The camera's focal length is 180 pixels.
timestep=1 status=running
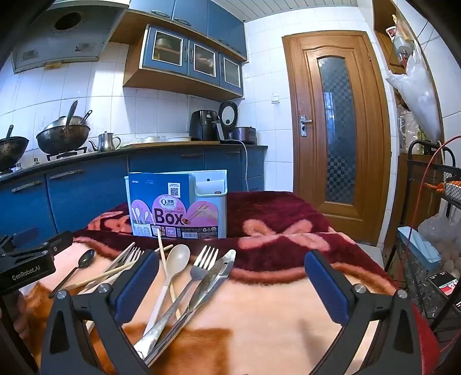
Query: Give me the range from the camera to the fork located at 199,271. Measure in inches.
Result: 7.8
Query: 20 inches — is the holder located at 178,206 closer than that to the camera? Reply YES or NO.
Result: YES.
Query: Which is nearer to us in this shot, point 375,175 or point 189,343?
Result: point 189,343
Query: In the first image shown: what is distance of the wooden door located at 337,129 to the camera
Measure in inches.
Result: 45.4
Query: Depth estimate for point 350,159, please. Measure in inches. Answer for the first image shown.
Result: 45.4
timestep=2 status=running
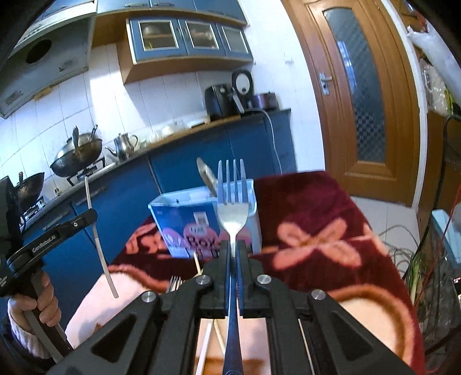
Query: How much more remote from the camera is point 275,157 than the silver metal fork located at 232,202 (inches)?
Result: 46.1
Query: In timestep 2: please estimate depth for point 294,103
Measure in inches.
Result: 50.5
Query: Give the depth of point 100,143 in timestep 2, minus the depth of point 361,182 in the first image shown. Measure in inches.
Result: -18.7
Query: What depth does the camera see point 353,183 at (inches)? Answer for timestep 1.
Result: 46.5
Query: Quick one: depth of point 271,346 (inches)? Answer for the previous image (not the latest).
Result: 3.9
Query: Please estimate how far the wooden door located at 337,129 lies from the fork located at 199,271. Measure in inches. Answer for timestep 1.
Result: 57.4
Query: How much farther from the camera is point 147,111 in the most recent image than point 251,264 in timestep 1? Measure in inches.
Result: 32.8
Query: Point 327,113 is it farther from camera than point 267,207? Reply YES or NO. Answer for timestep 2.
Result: YES.
